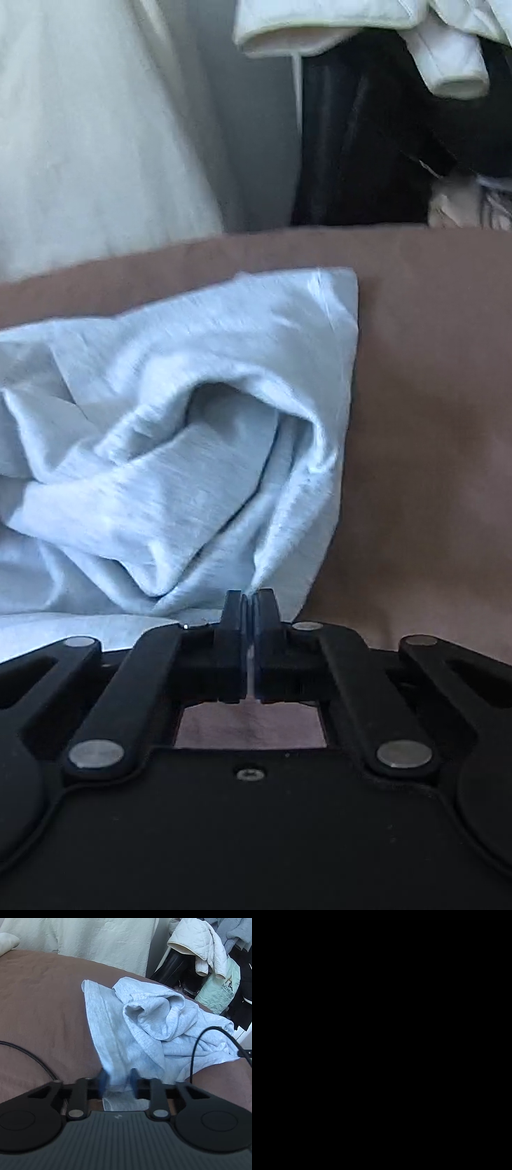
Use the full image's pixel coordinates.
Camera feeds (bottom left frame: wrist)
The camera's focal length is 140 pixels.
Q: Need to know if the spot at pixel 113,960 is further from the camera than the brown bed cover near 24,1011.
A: yes
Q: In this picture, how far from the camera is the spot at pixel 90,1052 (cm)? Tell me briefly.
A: Its depth is about 18.4 centimetres.
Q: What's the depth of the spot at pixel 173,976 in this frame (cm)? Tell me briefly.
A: 82.1 centimetres or so.
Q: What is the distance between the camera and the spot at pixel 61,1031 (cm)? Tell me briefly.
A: 18.7 centimetres from the camera.
